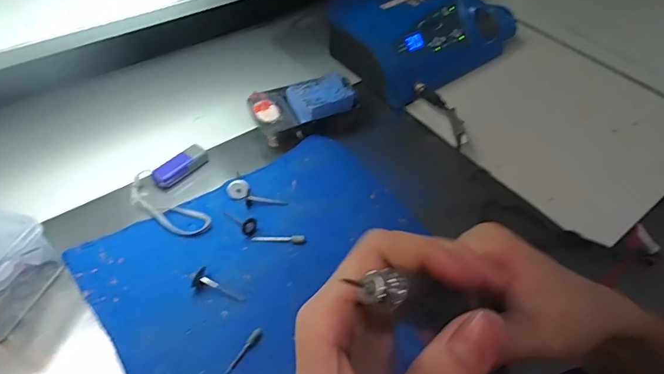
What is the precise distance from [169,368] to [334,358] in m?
0.218

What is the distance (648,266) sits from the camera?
1390 millimetres

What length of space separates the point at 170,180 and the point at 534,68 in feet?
1.979

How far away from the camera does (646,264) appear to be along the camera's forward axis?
54.55 inches

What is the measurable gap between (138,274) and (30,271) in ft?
0.280

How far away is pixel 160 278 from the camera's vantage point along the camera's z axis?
1.247 ft

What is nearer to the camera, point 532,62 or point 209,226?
point 209,226

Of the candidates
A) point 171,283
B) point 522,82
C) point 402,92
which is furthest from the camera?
point 522,82

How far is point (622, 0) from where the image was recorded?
92.8 centimetres

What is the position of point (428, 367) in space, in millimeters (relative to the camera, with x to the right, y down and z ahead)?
(32, 60, 135)

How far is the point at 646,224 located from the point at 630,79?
98.7 centimetres

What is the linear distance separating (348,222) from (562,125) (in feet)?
1.642

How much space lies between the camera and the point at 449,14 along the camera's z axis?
0.577 meters

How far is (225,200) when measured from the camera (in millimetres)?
445

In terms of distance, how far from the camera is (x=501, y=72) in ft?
2.419

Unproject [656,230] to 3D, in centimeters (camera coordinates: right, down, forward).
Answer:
(107.0, 14.3, 132.5)

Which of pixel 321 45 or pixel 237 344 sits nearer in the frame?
pixel 237 344

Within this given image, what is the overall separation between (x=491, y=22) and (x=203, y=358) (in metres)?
0.583

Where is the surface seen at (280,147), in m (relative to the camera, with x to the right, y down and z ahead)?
(-0.062, -0.048, 0.511)

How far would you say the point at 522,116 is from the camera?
755 millimetres

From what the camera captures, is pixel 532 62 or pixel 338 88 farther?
pixel 532 62

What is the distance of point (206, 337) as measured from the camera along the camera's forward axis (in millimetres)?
344

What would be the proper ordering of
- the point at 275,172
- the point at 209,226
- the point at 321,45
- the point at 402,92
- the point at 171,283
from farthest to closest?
1. the point at 321,45
2. the point at 402,92
3. the point at 275,172
4. the point at 209,226
5. the point at 171,283
